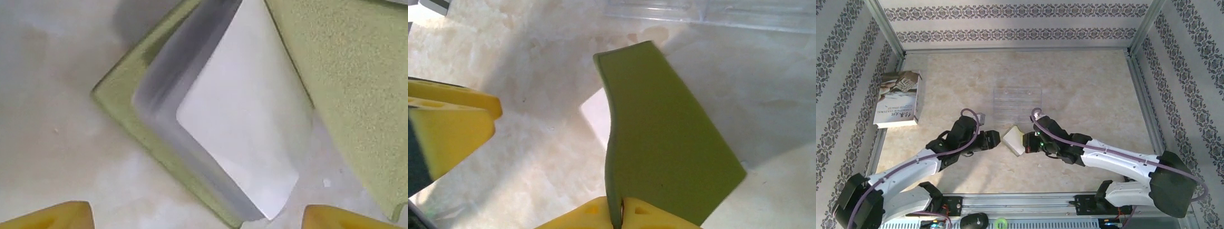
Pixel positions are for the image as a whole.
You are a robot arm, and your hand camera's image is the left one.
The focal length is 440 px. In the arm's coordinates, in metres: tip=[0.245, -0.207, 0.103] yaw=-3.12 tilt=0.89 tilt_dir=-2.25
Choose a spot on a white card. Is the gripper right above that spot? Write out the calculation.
White card: pixel (241, 118)
Going straight down, the gripper lands at: (47, 190)
Gap right in the picture: about 0.056 m
Gap up in the picture: about 0.027 m
Picture right, in the arm's axes = (cos(yaw), sin(yaw)) = (cos(-3.12), sin(-3.12)) = (-1.000, -0.022)
Picture up, in the arm's axes = (-sin(yaw), cos(yaw)) = (0.022, -1.000)
Move = gap right * picture right + gap up * picture up = 0.056 * (-1.000, -0.022) + 0.027 * (0.022, -1.000) = (-0.055, -0.028) m
New position = tip + move = (0.245, -0.207) + (-0.055, -0.028) = (0.190, -0.235) m
Length of the move = sqrt((-0.055)^2 + (-0.028)^2) = 0.062 m
Lined up (within 0.02 m)? 0.062 >= 0.02, so no
